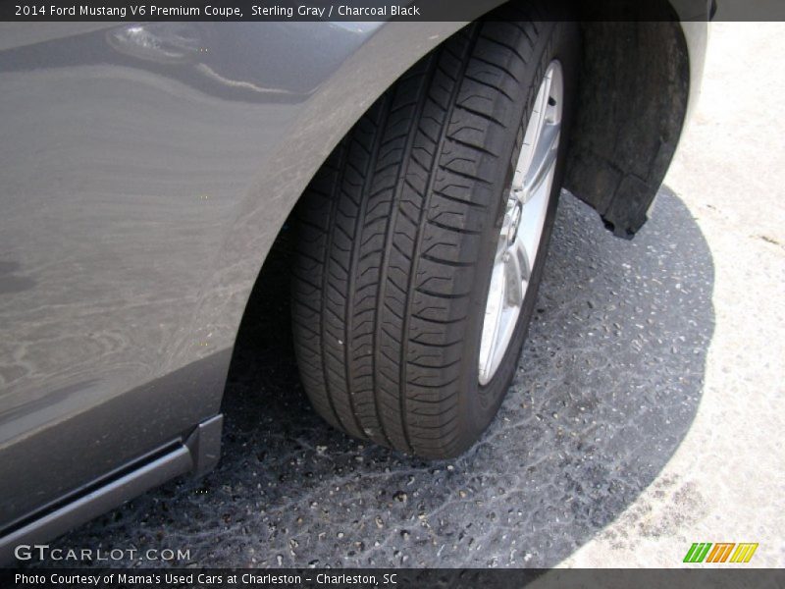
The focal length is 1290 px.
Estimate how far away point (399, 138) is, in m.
1.66
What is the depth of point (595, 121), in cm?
219.8
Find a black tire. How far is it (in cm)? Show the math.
Pixel: (422, 240)
Endpoints: (363, 437), (489, 25)
Size in the image = sqrt((489 - 363)**2 + (437 - 25)**2) = 431 px
Real size ~ 57.0 cm
Depth = focal length * real size / size in the image = 1290 * 57.0 / 431 = 170.6 cm
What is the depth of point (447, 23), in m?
1.53
